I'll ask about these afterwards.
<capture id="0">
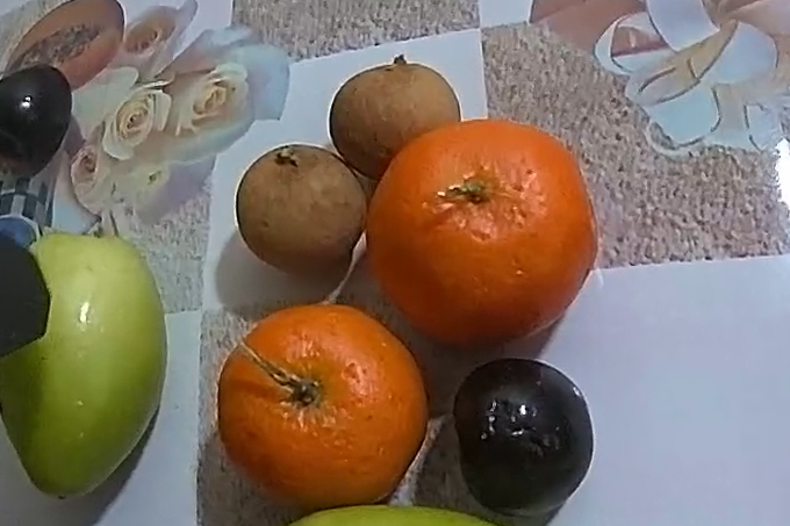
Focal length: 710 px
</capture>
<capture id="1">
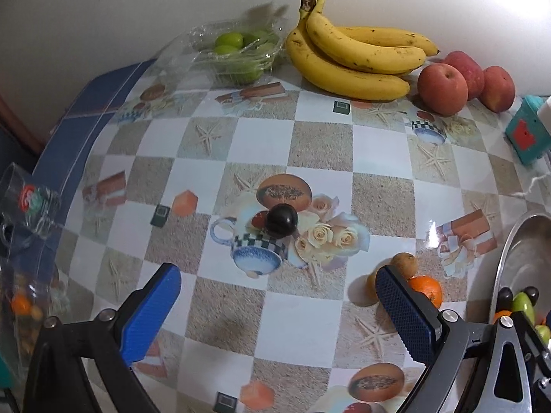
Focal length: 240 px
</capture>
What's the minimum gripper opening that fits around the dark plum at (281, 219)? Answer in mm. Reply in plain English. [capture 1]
The width across the dark plum at (281, 219) works out to 28 mm.
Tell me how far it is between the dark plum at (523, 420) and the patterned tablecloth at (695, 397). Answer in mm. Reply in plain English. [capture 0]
The direct distance between the dark plum at (523, 420) and the patterned tablecloth at (695, 397) works out to 37 mm.
